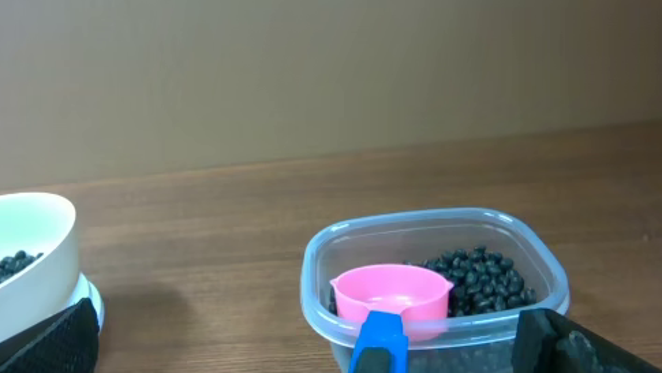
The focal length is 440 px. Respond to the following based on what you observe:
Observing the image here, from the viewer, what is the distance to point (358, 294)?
0.312 metres

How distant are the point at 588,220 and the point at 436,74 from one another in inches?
10.28

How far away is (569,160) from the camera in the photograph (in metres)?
0.556

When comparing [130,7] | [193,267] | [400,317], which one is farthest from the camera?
[130,7]

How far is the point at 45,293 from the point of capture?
29.0 centimetres

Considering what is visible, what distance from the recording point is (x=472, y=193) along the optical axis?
506 millimetres

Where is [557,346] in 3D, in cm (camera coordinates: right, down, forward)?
(4.3, 3.0, 8.6)

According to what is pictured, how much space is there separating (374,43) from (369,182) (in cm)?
18.1

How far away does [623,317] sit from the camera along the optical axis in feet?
1.093

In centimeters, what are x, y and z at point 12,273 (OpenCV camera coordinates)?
(-25.8, 7.1, 34.9)

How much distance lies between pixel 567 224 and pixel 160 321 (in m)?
0.386

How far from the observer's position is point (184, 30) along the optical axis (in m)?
0.548

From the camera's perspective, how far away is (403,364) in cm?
20.1

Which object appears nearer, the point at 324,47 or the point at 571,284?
the point at 571,284

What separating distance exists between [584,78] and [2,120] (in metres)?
0.805

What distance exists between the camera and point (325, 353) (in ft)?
1.074

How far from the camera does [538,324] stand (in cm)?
9.2

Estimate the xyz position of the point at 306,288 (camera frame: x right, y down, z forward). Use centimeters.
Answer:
(-1.6, 6.4, 28.1)

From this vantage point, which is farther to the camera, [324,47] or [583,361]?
[324,47]

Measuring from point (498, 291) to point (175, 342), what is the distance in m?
0.245

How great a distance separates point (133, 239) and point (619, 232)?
0.491m

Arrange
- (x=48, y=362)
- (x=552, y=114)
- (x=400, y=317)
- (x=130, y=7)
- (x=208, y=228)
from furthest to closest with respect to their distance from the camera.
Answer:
(x=552, y=114), (x=130, y=7), (x=208, y=228), (x=400, y=317), (x=48, y=362)

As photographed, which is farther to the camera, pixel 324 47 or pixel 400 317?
pixel 324 47
